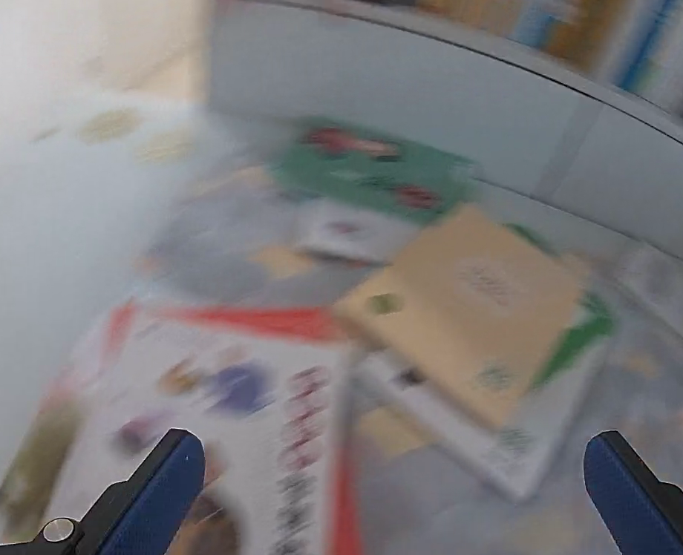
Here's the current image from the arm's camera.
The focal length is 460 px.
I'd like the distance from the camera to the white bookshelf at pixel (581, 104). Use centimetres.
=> Depth: 47.0 centimetres.
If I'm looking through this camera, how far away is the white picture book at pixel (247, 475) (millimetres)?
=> Roughly 266 millimetres.
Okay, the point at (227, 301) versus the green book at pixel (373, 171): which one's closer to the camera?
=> The point at (227, 301).
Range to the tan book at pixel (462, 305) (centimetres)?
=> 38.6 centimetres, roughly.
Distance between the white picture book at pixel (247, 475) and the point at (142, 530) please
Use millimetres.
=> About 206 millimetres, straight-line.
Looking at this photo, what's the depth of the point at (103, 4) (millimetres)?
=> Roughly 1424 millimetres from the viewpoint.
